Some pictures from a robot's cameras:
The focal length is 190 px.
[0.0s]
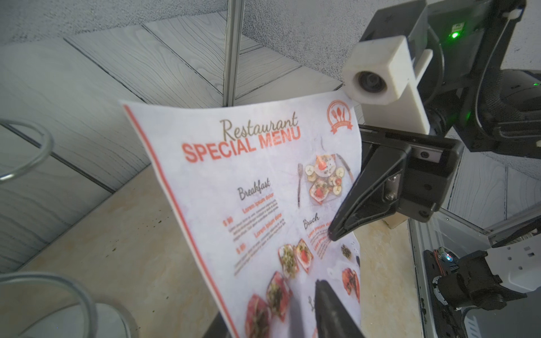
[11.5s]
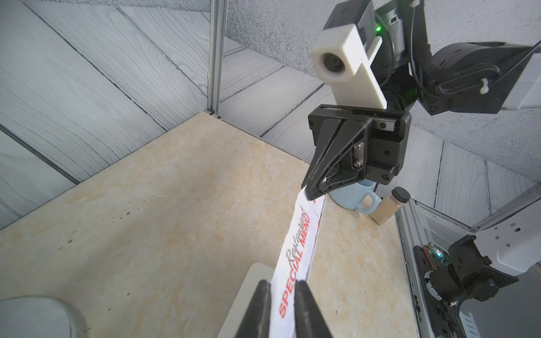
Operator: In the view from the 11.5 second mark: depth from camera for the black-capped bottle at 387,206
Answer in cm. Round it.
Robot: 49 centimetres
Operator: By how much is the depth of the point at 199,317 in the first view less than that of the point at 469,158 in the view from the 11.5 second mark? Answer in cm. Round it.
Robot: 24 centimetres
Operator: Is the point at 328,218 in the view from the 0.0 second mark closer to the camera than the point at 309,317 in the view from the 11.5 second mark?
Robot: nope
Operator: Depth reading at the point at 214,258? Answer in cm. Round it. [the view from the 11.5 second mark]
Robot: 34 centimetres
